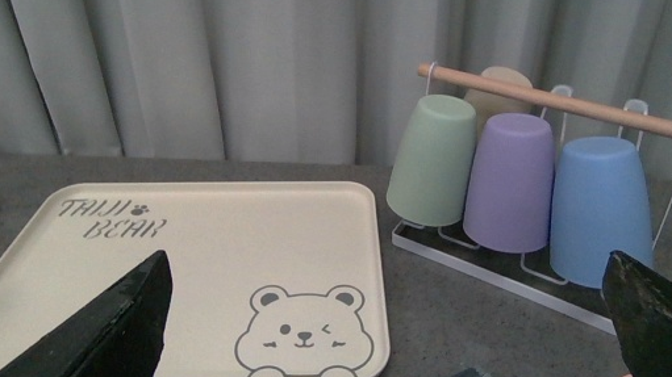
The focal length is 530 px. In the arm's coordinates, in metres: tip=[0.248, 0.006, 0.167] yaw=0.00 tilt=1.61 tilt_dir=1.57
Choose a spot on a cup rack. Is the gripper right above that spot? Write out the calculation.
Cup rack: pixel (568, 104)
Going straight down, the gripper lands: below the image
Offset right in the image ≈ 0.185 m
Offset up in the image ≈ 0.330 m
Image right, in the arm's axes = (cos(yaw), sin(yaw)) = (cos(0.00), sin(0.00)) = (1.000, 0.000)
Image up, in the arm's axes = (-sin(yaw), cos(yaw)) = (0.000, 1.000)
Move = offset right · image right + offset up · image up = 0.185 · (1.000, 0.000) + 0.330 · (0.000, 1.000) = (0.185, 0.330) m
Target = tip + move = (0.248, 0.006) + (0.185, 0.330) = (0.433, 0.336) m
Length of the move = √(0.185² + 0.330²) = 0.378 m
Lined up (within 0.02 m)? 0.378 ≥ 0.02, so no
